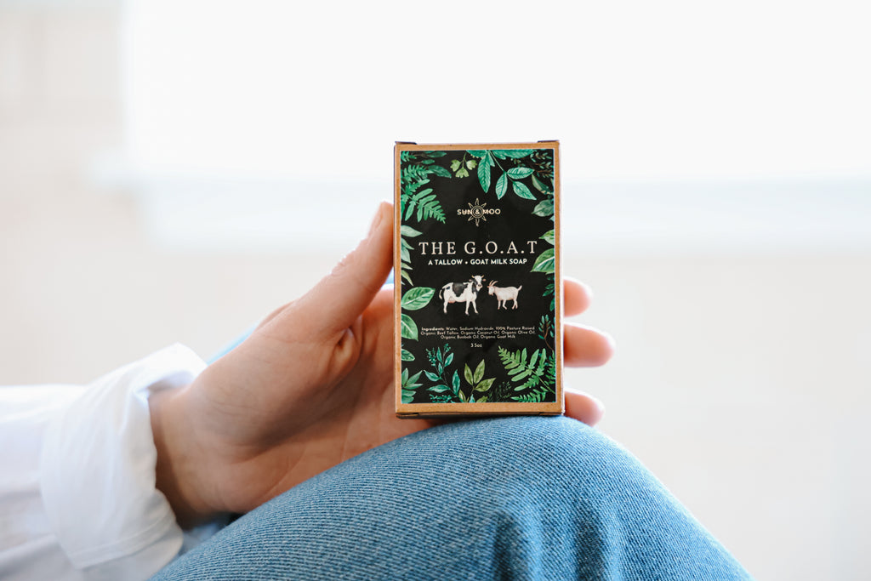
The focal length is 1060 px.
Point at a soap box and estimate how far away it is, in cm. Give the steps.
Pixel: (477, 280)
Edges: (477, 146), (477, 412)
Size in pixels = 412 - 146 = 266 px
Actual size ≈ 9.6 cm
Distance = focal length · actual size / size in pixels = 1060 · 9.6 / 266 = 38.3 cm
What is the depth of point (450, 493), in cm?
32.5
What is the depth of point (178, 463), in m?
0.45
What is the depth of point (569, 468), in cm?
33.3
